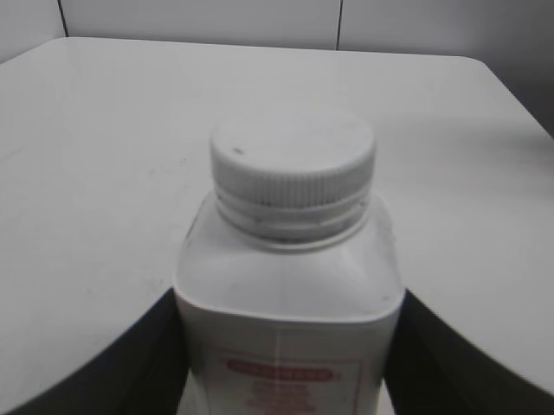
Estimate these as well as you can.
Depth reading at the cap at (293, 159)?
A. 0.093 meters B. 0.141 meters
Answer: A. 0.093 meters
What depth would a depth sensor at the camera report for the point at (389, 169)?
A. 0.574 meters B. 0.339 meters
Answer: B. 0.339 meters
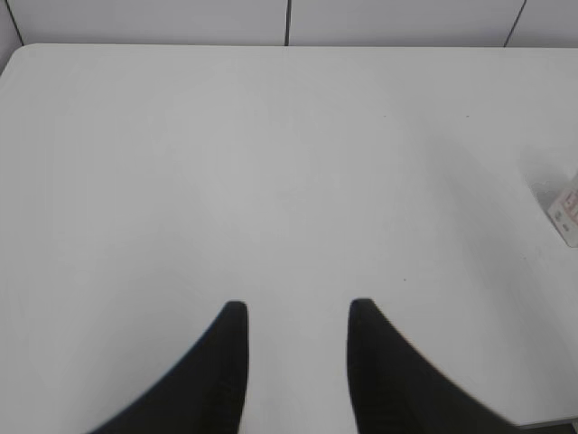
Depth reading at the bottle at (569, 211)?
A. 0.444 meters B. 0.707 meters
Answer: A. 0.444 meters
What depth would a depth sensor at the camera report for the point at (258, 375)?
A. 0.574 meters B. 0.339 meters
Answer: B. 0.339 meters
